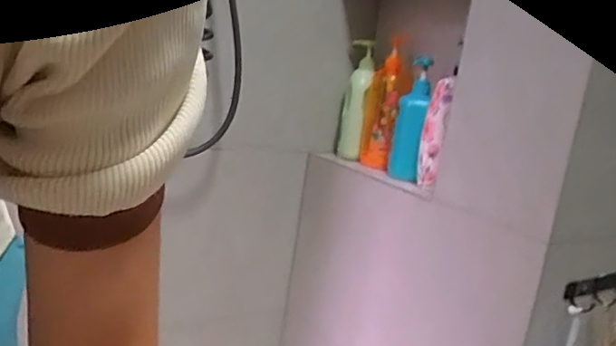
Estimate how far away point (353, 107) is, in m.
1.167
